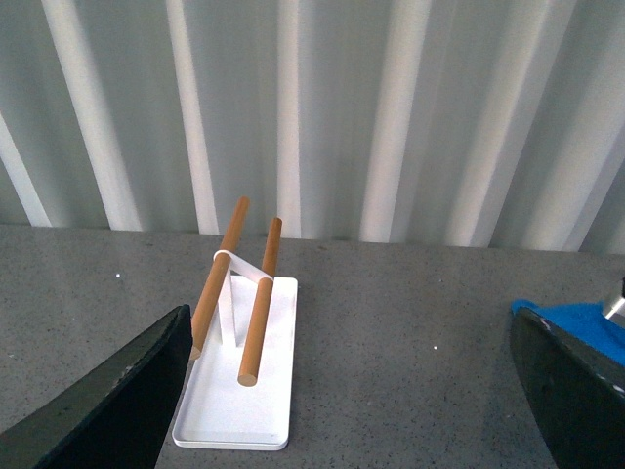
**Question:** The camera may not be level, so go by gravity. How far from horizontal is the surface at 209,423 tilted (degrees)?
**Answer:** 0

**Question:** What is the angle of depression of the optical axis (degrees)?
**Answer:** 31

